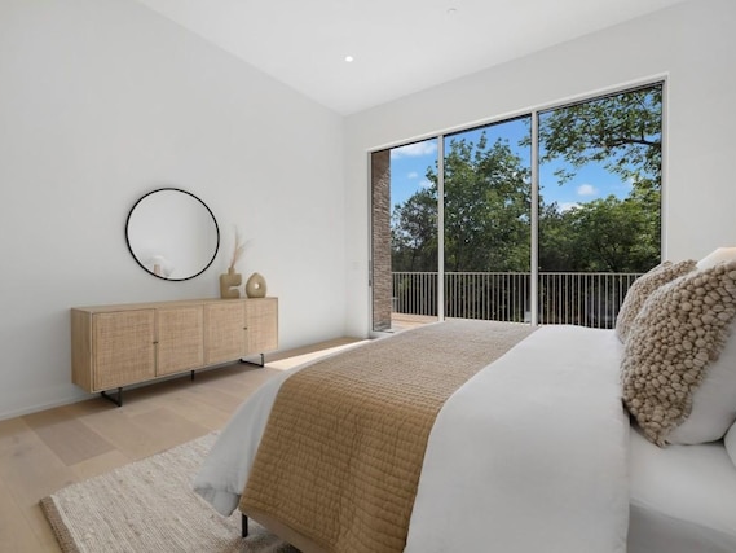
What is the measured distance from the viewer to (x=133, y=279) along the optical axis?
2.95 metres

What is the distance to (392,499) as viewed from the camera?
0.90 metres

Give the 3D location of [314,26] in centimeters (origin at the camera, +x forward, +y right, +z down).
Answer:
(320, -46, -214)

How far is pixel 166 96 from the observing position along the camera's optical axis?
3130 millimetres

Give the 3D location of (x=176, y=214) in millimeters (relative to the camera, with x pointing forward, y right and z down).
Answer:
(3189, -1646, -534)

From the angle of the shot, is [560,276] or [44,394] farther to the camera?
[560,276]

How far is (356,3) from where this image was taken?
2928 mm

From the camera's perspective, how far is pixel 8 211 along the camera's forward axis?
7.72 feet

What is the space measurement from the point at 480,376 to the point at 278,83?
4.01 meters

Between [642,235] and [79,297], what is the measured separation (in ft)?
14.8

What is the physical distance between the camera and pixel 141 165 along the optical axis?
2979mm

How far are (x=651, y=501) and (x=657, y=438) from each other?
0.63 feet

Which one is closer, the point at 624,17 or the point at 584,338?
the point at 584,338

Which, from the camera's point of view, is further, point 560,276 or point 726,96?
point 560,276

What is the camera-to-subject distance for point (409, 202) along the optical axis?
465cm

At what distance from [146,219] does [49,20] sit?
142cm

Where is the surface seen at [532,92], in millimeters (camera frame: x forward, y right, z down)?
(3619, 1571, -1758)

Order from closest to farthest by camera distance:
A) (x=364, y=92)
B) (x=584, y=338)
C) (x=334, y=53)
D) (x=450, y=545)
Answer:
(x=450, y=545)
(x=584, y=338)
(x=334, y=53)
(x=364, y=92)

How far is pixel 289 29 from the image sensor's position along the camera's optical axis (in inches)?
128

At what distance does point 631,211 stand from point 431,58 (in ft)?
7.64

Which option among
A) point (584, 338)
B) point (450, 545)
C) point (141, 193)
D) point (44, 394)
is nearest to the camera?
point (450, 545)

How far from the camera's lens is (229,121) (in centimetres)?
361

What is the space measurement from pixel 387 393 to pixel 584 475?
512 millimetres
